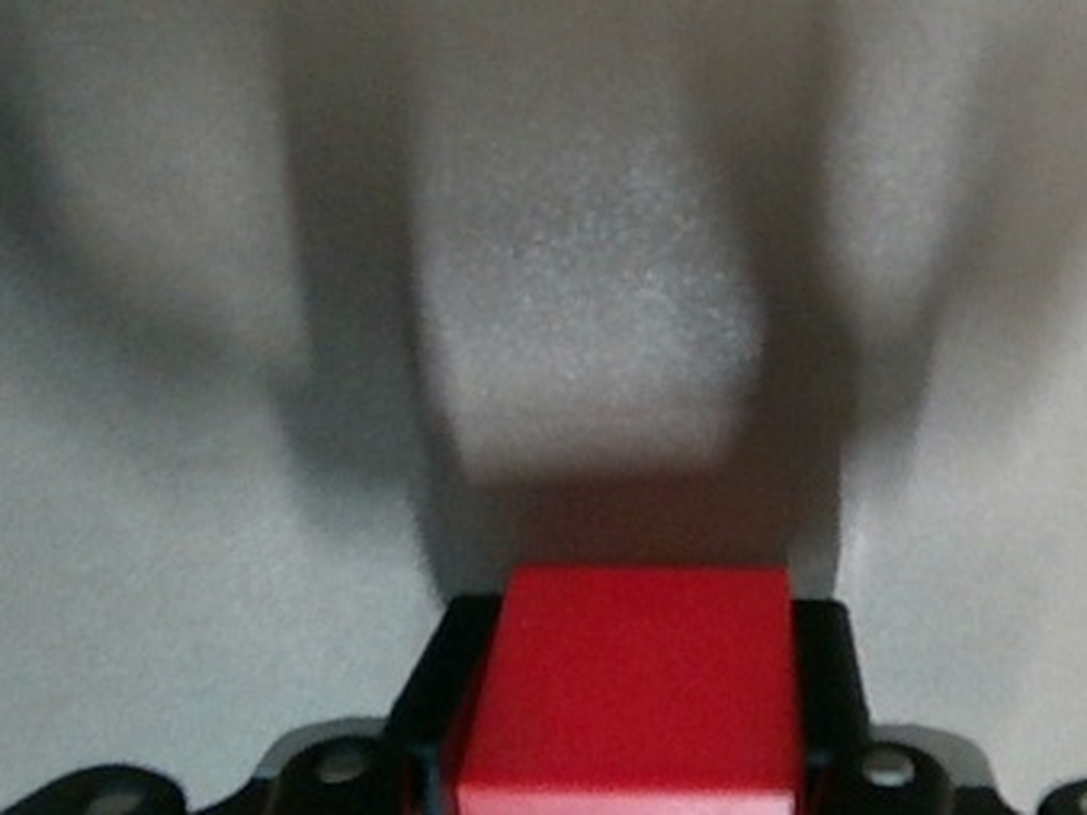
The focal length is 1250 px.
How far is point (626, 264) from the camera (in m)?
0.129
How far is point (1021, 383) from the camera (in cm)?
14.0
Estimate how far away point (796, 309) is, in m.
0.133
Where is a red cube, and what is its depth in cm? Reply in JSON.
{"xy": [636, 739], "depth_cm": 12.5}
